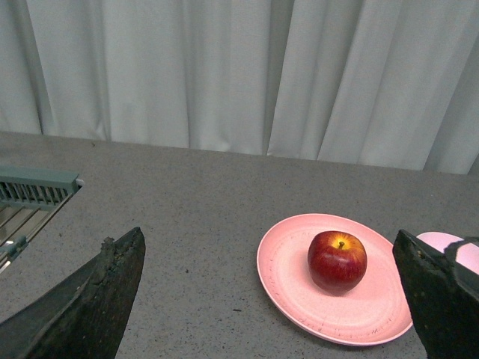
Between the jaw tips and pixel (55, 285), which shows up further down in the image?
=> Pixel (55, 285).
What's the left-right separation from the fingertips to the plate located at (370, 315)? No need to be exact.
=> 6 in right.
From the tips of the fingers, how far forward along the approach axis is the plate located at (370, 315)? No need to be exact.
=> 7 in.
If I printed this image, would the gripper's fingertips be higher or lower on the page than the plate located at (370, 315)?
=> Higher.
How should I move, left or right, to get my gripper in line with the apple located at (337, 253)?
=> Right.
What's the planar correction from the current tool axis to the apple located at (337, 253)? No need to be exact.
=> 5 in right, 8 in down.
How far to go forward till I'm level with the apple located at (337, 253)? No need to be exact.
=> 8 in.
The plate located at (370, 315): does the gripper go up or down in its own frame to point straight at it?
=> Down.
